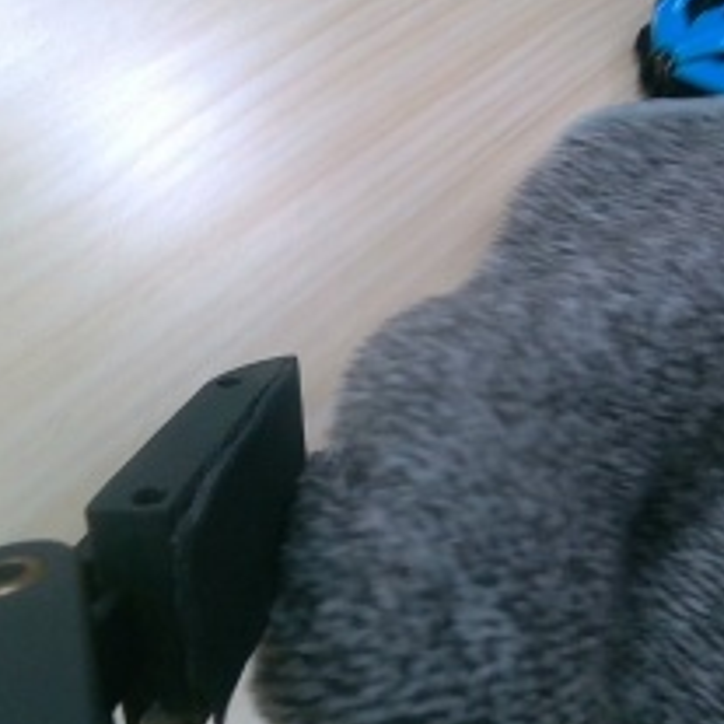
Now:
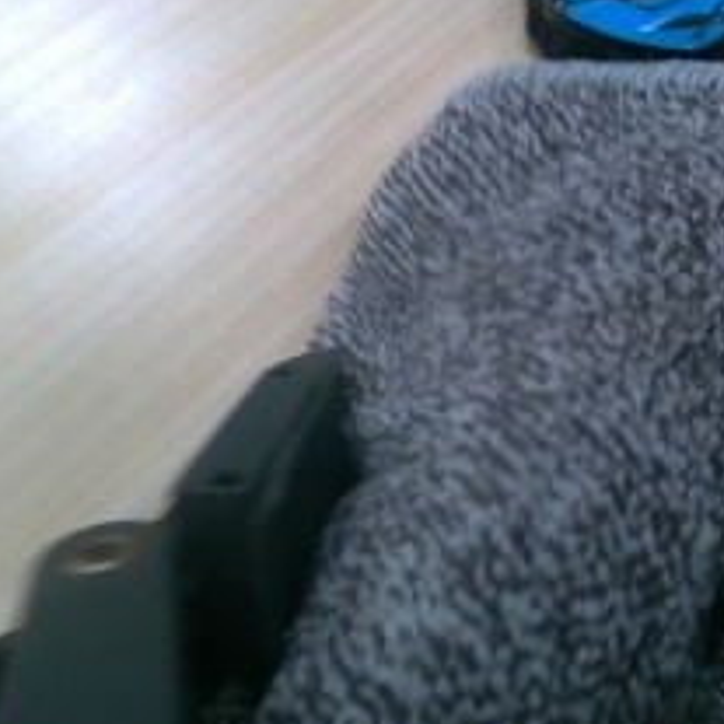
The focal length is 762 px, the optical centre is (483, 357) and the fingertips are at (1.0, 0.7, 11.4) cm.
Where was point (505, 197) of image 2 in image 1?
[624, 199]
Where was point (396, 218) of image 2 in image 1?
[539, 218]
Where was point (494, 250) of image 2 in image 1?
[620, 236]
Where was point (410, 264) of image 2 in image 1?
[551, 247]
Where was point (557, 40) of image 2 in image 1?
[665, 92]
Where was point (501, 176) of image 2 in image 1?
[620, 185]
